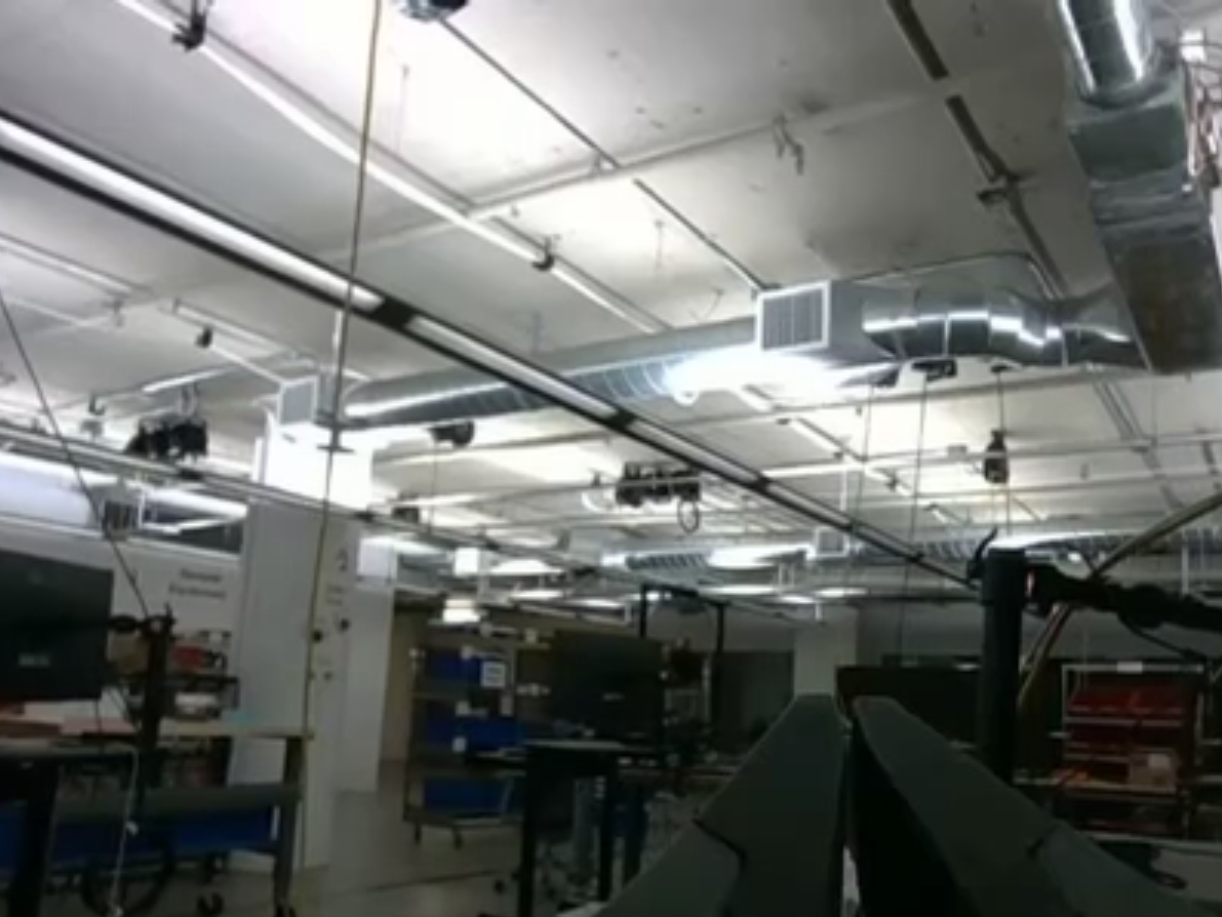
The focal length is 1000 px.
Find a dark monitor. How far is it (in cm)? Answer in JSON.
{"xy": [13, 604], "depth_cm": 275.9}
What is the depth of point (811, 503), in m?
5.840
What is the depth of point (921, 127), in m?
3.214
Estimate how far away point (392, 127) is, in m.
3.284
